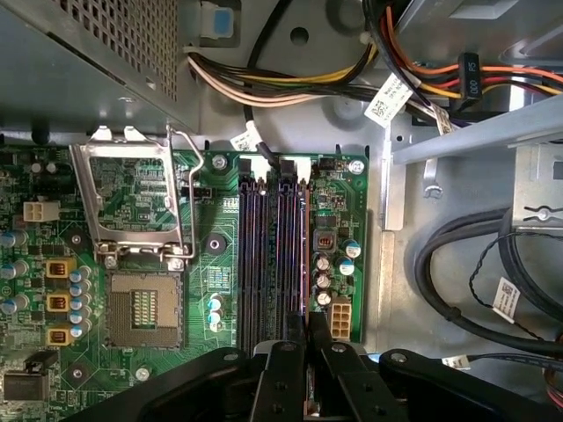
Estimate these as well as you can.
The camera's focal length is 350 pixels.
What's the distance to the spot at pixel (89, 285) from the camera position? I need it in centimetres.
18.5 centimetres or so.
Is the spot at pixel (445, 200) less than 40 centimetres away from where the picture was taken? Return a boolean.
true
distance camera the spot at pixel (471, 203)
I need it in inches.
7.8 inches from the camera.
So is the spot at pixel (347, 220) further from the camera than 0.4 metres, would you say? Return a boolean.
false
